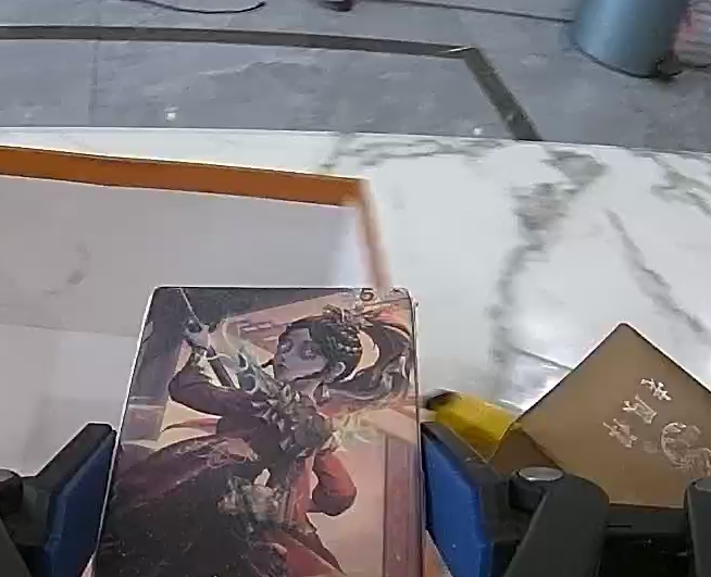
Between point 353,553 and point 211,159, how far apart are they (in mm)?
447

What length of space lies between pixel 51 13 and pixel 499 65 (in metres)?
0.926

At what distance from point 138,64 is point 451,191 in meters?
0.994

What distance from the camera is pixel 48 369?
1.259 ft

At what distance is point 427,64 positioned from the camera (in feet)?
5.235

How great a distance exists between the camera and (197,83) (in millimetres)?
1384

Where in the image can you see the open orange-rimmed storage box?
[117,164]

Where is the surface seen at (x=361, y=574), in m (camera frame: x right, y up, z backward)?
(0.002, -0.046, -0.127)

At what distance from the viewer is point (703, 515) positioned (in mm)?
89

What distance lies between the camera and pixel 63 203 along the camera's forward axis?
0.349 metres

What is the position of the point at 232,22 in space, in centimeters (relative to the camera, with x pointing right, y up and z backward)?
(-24.2, 53.4, -155.9)

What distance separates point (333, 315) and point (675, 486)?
86 millimetres

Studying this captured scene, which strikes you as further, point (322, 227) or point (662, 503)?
point (322, 227)

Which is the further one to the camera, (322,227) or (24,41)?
(24,41)

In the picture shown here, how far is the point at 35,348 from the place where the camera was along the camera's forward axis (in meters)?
0.389

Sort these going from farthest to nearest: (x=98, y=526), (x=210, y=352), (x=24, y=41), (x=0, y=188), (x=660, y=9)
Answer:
(x=660, y=9)
(x=24, y=41)
(x=0, y=188)
(x=210, y=352)
(x=98, y=526)

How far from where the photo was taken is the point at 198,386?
0.152 metres

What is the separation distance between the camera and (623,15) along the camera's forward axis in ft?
5.584
